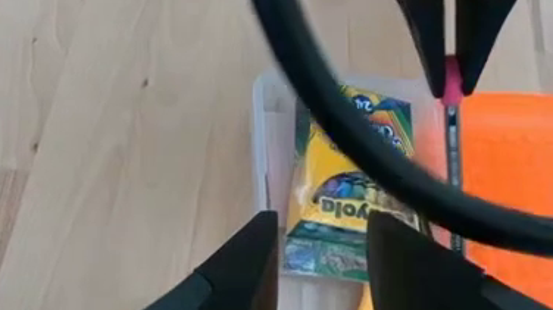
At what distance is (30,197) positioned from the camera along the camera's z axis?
0.845ft

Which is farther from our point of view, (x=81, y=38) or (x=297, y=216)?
(x=81, y=38)

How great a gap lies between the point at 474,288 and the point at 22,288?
0.24 meters

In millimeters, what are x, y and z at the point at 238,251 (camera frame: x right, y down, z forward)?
(-7, 18, 87)

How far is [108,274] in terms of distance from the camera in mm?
256

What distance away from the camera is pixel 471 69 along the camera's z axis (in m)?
0.23

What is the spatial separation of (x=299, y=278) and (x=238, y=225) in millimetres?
49

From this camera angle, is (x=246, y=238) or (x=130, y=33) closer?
(x=246, y=238)

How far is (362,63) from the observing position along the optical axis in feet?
1.21

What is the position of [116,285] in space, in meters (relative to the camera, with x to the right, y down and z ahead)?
(-0.086, 0.071, 0.255)

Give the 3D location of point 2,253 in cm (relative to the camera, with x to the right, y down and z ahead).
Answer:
(-14.2, 5.1, 24.3)

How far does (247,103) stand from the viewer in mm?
322

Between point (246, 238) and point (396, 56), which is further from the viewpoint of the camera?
point (396, 56)

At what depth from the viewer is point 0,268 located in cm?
24.1

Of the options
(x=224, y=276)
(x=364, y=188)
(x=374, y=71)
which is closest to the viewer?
(x=224, y=276)

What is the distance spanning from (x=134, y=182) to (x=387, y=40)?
23.2 centimetres

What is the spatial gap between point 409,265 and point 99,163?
0.764ft

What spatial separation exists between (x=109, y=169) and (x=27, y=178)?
44mm

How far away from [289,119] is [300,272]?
0.10 m

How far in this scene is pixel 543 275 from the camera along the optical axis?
0.34m

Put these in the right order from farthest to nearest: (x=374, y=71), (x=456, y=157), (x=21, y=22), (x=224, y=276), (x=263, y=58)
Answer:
1. (x=374, y=71)
2. (x=263, y=58)
3. (x=21, y=22)
4. (x=456, y=157)
5. (x=224, y=276)

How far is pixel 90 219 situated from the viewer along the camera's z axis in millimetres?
263

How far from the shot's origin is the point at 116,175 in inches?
10.91
